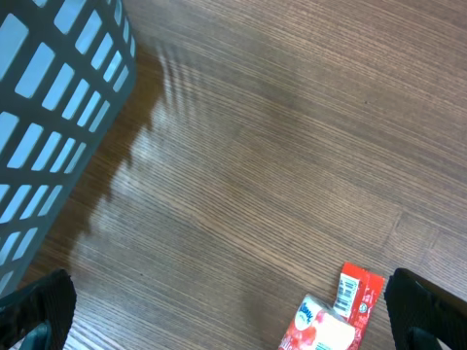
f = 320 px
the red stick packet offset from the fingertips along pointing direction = 12.8 cm
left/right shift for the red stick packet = right: 11.0 cm
